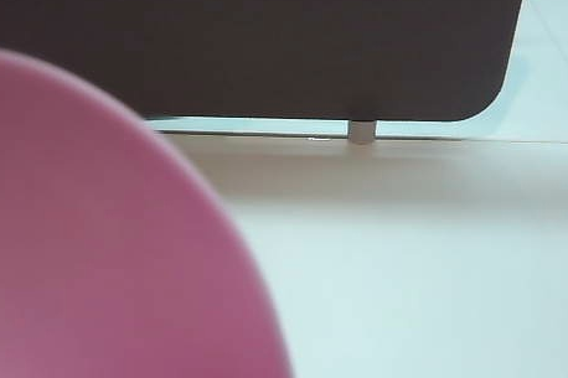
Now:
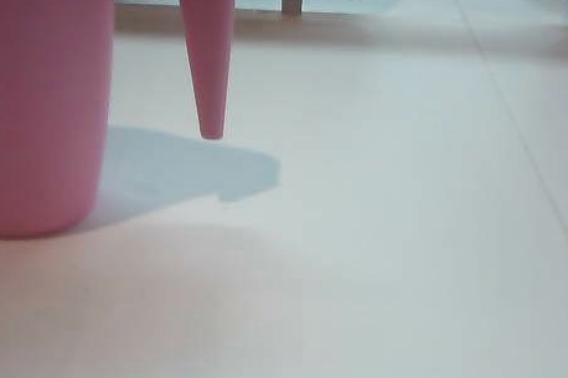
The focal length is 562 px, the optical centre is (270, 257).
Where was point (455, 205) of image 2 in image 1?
out of view
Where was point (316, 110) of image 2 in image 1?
out of view
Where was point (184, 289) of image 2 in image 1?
out of view
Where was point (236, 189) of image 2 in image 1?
out of view
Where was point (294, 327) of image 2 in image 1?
out of view
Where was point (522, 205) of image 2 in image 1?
out of view
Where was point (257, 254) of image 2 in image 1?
out of view
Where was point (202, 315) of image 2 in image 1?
out of view
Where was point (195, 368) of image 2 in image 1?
out of view
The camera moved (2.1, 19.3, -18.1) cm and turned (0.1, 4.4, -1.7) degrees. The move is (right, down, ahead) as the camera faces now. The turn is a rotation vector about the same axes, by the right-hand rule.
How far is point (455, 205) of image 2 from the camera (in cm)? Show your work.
In image 1: out of view, so can't triangulate
Depth ≈ 37.4 cm
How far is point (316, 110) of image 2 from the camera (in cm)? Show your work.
In image 1: out of view, so can't triangulate
Depth ≈ 47.7 cm
